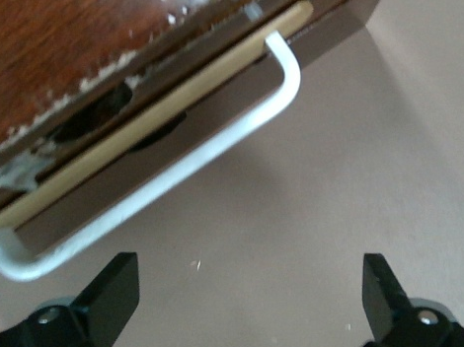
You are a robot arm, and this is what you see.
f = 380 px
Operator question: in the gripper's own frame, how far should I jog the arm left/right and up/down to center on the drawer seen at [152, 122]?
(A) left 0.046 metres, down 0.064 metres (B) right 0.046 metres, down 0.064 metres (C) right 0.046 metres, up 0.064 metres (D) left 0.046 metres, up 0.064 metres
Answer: (D) left 0.046 metres, up 0.064 metres
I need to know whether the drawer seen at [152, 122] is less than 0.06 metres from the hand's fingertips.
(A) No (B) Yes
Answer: (A) No
